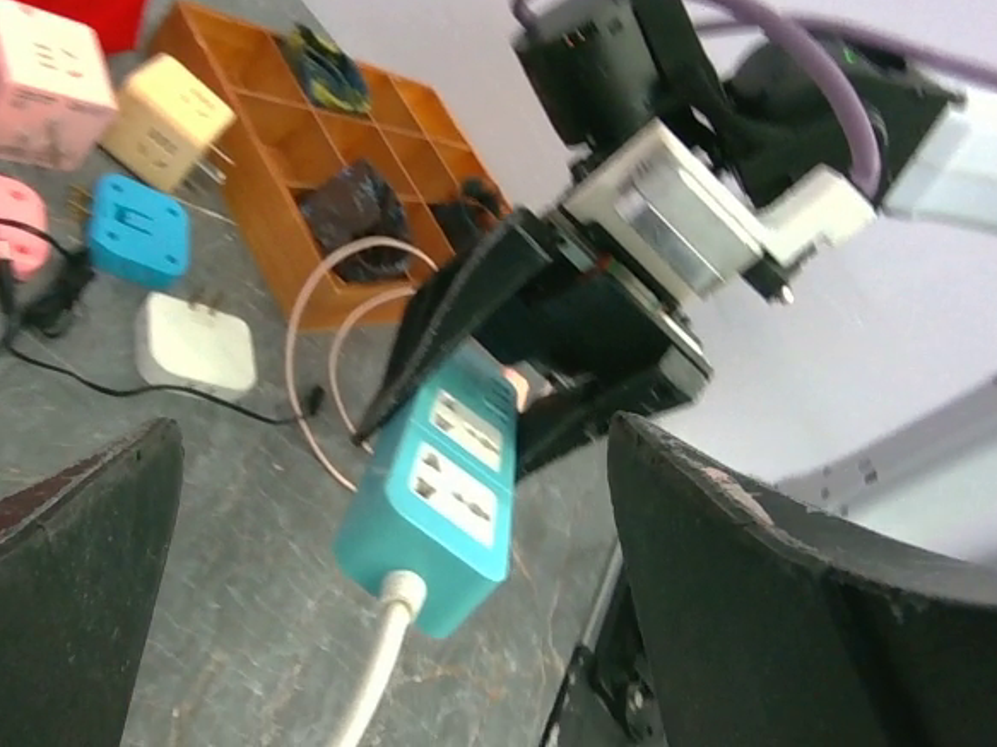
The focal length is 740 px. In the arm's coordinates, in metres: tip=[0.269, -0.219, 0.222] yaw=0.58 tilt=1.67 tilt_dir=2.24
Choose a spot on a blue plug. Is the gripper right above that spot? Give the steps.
Blue plug: at (141, 217)
Where the gripper would land: (17, 732)
Offset right in the picture ≈ -0.036 m, after correcting for the viewing angle (in raw pixels, the point is right of the landing spot)
Offset up in the picture ≈ 0.265 m
Picture right, in the arm's axes = (cos(yaw), sin(yaw)) = (cos(0.58), sin(0.58)) = (0.836, 0.548)
Picture up, in the arm's axes = (-sin(yaw), cos(yaw)) = (-0.548, 0.836)
Move = offset right × picture right + offset up × picture up = -0.036 × (0.836, 0.548) + 0.265 × (-0.548, 0.836) = (-0.175, 0.202) m
Target = tip + move = (0.269, -0.219) + (-0.175, 0.202) = (0.094, -0.017) m
Length of the move = √((-0.175)² + 0.202²) = 0.267 m
Lined up (within 0.02 m)? 0.267 ≥ 0.02, so no
